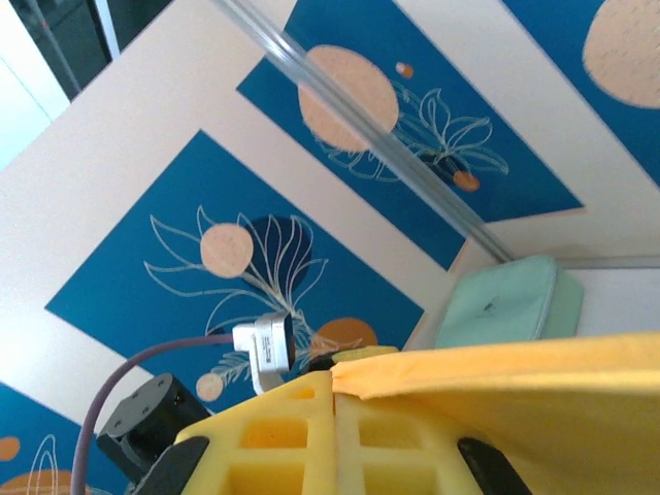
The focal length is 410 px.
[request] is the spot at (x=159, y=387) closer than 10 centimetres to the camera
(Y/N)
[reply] N.
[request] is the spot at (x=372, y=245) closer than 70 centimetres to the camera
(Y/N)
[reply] N.
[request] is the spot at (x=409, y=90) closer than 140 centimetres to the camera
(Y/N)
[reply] Y.
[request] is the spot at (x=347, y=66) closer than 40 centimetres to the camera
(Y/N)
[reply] N.
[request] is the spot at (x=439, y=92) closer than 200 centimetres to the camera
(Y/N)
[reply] Y.
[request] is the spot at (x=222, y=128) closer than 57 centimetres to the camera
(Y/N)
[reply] N.
